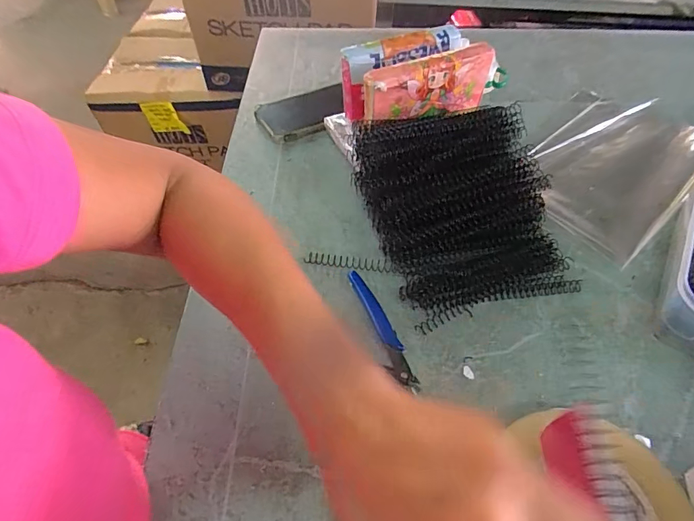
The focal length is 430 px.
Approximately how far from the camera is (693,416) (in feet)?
1.093

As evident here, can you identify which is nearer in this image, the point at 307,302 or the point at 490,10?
the point at 307,302

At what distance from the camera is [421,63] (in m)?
0.464

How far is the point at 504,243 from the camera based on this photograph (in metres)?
0.422

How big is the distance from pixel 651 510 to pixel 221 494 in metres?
0.281

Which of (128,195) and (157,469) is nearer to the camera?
(128,195)

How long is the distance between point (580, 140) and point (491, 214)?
0.849ft

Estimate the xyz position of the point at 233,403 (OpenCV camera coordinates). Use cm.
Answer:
(-9.0, 11.5, 35.1)

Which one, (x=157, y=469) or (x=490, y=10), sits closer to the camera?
(x=157, y=469)

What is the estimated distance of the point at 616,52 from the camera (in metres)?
0.738

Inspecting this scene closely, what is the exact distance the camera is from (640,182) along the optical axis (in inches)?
20.69

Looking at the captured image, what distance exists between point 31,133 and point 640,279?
49.9cm

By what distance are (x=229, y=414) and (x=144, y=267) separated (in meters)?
1.248

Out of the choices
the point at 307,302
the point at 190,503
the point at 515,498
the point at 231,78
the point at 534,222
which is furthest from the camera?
the point at 231,78

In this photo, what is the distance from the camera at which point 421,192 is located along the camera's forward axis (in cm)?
40.3

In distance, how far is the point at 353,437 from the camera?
0.174 metres

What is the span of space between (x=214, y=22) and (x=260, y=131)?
2.474 feet

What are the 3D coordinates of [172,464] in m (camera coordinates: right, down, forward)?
(-0.128, 0.150, 0.324)

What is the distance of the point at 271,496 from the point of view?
30.7 cm

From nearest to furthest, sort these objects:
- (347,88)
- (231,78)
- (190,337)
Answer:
1. (190,337)
2. (347,88)
3. (231,78)

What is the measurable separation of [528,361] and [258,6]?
1.105 meters

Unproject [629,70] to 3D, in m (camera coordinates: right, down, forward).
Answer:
(0.475, -0.319, 0.690)

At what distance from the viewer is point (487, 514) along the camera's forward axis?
0.147m
